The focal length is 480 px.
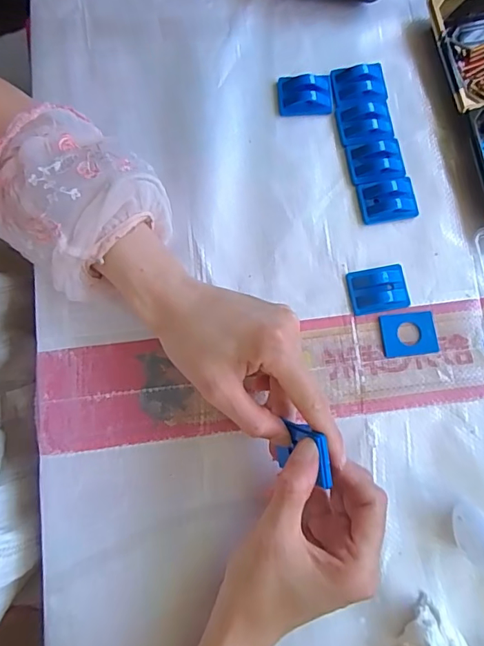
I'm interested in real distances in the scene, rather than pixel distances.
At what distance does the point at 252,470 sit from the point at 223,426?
0.121 ft

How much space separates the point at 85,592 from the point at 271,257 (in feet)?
0.899

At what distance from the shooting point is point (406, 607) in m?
0.355

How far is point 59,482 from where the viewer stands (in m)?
0.368

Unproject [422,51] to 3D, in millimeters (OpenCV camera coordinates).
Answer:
(160, -240, 387)

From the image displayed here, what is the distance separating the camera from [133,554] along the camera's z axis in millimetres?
364

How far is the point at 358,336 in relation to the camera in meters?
0.370

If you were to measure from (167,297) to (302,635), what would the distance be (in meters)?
0.255

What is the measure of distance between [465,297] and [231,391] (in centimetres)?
20.5

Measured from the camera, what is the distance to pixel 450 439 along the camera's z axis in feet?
1.193

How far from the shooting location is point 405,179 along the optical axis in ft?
1.225

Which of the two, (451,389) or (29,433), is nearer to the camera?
(451,389)

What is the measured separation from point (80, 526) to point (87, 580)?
3.5 cm

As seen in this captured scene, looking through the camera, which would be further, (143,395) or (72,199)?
(143,395)

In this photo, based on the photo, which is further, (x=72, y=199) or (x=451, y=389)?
(x=451, y=389)

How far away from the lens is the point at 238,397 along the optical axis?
0.984 feet

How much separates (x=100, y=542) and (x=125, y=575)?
28 millimetres

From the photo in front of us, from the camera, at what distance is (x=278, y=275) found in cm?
37.4

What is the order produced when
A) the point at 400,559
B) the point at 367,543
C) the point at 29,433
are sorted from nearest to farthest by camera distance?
the point at 367,543 → the point at 400,559 → the point at 29,433

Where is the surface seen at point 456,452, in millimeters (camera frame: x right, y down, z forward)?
(158, 91, 364)

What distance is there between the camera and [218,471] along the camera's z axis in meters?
0.363

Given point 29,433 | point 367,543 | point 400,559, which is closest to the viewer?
point 367,543

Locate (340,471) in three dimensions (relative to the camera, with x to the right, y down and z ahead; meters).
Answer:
(0.061, 0.088, 0.306)
